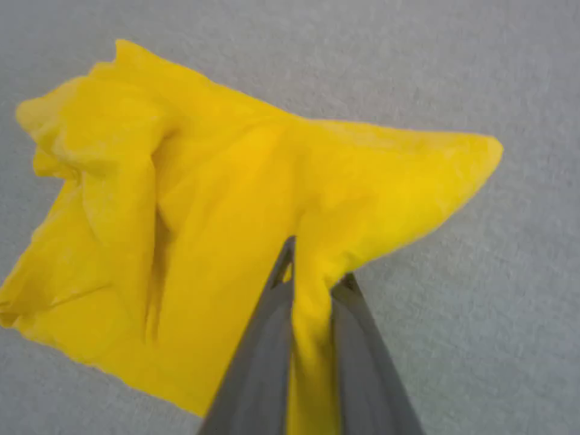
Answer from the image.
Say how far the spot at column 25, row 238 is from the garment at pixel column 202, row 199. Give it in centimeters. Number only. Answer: 12.9
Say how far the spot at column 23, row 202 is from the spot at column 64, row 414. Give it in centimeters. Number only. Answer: 13.0
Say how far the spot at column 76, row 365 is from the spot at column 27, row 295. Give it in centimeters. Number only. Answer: 4.8
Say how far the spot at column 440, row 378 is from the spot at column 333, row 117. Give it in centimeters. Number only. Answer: 13.4
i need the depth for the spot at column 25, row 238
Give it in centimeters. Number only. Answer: 18.4
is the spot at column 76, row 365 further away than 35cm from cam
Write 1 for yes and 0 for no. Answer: 0
